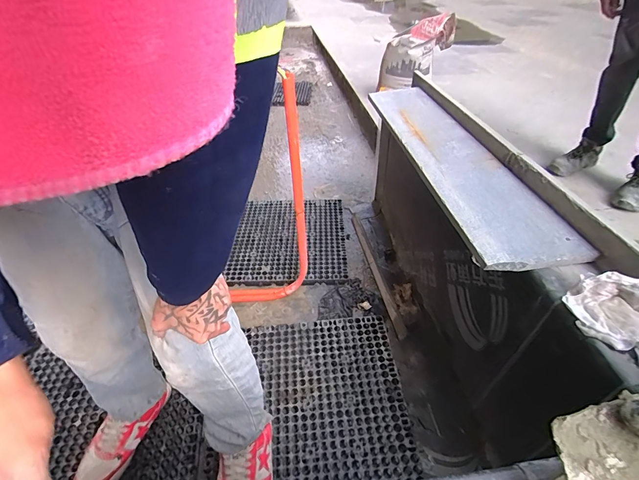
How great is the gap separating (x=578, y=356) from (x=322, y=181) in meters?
1.381

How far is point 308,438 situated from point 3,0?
91.7 centimetres

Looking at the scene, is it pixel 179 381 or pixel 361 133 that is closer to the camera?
pixel 179 381

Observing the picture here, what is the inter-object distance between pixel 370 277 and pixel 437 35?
4.808 ft

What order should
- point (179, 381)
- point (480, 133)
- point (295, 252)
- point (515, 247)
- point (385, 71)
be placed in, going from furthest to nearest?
point (385, 71), point (295, 252), point (480, 133), point (515, 247), point (179, 381)

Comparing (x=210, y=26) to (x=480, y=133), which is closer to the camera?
(x=210, y=26)

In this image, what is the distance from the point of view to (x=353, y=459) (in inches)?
30.85

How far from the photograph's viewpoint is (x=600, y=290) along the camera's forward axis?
0.525 meters

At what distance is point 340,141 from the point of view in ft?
6.712

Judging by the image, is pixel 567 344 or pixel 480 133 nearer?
pixel 567 344

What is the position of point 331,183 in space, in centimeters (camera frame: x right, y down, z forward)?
(6.4, -29.1, 173.5)

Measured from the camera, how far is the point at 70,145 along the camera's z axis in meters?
0.087

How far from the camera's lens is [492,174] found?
2.577ft

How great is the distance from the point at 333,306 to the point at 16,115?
3.546 ft

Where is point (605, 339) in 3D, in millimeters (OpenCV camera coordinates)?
(406, 141, 477)

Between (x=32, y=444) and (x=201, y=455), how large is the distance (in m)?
0.673

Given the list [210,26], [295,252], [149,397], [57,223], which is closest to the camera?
[210,26]

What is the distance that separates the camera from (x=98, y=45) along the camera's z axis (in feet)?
0.239

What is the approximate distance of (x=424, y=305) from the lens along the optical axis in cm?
108.5

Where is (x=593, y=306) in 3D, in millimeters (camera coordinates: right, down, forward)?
(421, 103, 519)

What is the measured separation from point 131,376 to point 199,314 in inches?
14.04

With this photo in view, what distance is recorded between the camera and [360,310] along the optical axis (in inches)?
43.65

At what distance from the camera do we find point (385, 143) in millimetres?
1261
